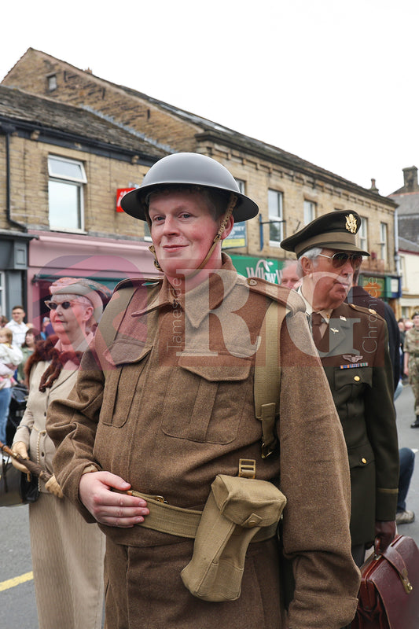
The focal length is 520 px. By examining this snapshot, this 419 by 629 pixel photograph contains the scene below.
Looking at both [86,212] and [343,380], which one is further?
[86,212]

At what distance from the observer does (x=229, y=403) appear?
148 centimetres

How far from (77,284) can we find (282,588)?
6.96 ft

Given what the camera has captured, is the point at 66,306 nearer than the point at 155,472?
No

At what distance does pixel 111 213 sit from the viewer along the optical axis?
46.9 ft

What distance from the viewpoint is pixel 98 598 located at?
9.01 ft

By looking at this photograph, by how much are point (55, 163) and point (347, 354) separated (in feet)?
40.4

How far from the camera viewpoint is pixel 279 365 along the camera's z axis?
4.95 ft

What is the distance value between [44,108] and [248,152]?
695cm

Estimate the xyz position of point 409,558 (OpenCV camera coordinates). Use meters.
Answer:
(0.86, 1.04, 2.23)

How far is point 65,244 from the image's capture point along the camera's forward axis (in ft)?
42.5

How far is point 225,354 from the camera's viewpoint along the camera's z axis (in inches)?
59.9

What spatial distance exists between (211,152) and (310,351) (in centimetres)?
1637

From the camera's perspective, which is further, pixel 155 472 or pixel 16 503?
pixel 16 503

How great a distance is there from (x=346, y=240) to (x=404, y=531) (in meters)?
3.08

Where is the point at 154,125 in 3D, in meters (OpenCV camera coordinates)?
(-1.91, -6.55, 18.11)

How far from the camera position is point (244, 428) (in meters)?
1.47

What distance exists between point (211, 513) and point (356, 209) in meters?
25.5

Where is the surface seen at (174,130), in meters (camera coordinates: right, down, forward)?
(-1.16, -6.15, 17.50)

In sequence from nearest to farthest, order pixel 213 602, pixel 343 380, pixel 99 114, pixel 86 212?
pixel 213 602 < pixel 343 380 < pixel 86 212 < pixel 99 114

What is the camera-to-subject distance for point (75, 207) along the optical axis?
45.2ft

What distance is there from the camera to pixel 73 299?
10.1 feet

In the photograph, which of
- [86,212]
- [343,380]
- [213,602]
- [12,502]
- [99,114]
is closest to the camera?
[213,602]
